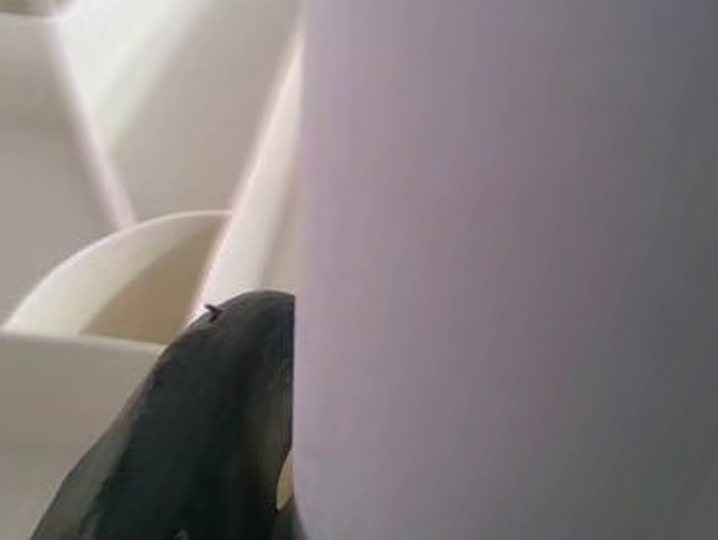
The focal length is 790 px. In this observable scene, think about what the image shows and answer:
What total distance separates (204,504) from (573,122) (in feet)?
0.124

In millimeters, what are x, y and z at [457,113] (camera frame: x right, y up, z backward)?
(6, 10, -48)

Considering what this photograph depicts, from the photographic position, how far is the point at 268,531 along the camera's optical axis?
67mm

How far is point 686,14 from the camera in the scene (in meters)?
0.041

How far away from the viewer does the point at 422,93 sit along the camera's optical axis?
0.159 feet

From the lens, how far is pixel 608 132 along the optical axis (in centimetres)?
4.5

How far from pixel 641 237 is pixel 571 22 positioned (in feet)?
0.046

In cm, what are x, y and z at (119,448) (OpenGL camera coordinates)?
(-1.9, -1.4, -6.2)

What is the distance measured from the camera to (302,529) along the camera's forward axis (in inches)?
2.48

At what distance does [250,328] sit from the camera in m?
0.074

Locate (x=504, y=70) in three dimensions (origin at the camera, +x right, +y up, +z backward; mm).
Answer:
(8, 12, -45)

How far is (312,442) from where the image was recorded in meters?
0.060

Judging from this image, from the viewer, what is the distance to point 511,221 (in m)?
0.049

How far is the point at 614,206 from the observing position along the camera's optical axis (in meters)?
0.047
